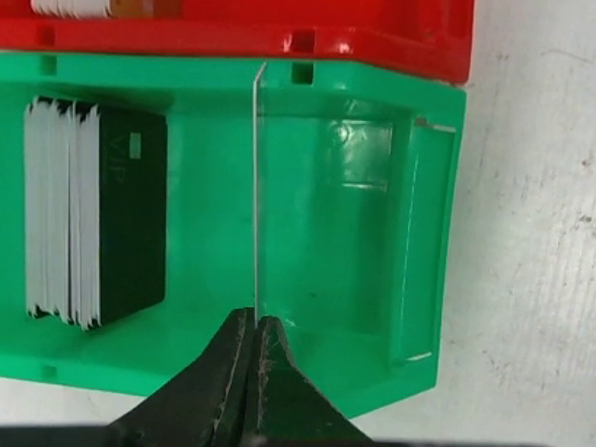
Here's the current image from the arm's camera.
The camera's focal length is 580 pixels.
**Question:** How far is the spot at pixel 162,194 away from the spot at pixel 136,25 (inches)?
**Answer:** 3.8 inches

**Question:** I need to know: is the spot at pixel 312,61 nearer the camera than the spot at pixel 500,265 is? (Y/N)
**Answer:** Y

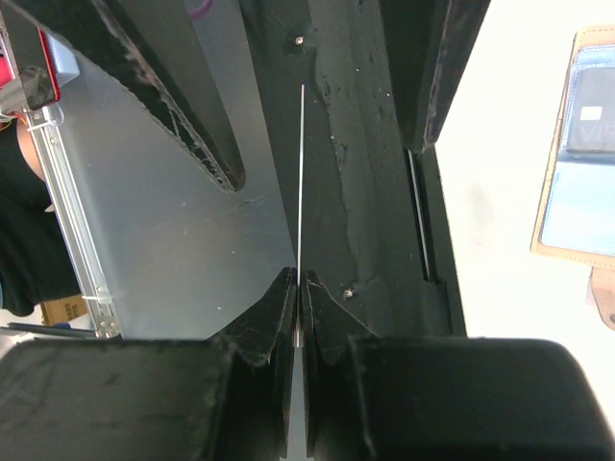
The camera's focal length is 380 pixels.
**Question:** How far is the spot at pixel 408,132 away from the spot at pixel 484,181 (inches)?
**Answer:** 9.2 inches

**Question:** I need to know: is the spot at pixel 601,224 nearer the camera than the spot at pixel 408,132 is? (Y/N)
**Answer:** N

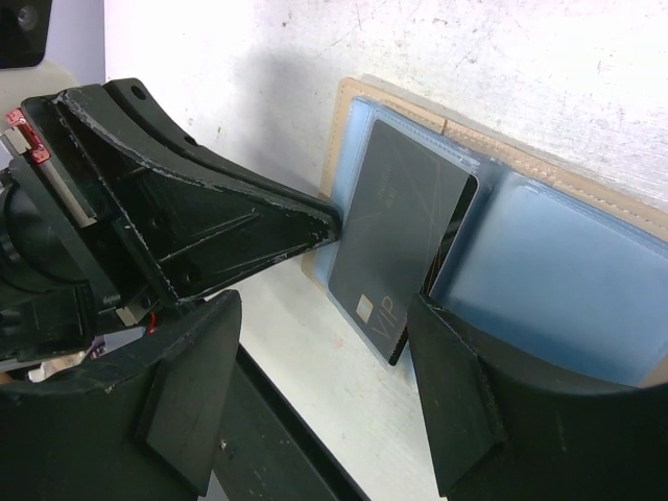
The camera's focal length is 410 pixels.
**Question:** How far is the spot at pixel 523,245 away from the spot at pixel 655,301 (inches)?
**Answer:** 1.4 inches

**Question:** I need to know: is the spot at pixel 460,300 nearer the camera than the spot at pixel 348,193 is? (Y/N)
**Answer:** Y

